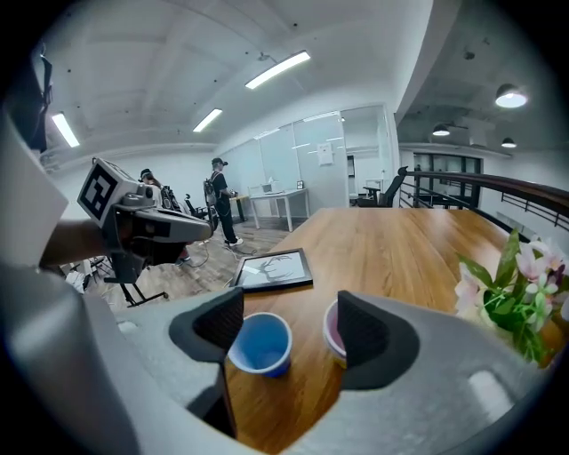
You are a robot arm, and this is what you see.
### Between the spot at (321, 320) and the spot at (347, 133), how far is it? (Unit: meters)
4.40

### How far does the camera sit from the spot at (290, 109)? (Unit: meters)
2.65

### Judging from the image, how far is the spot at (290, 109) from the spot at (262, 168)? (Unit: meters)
1.70

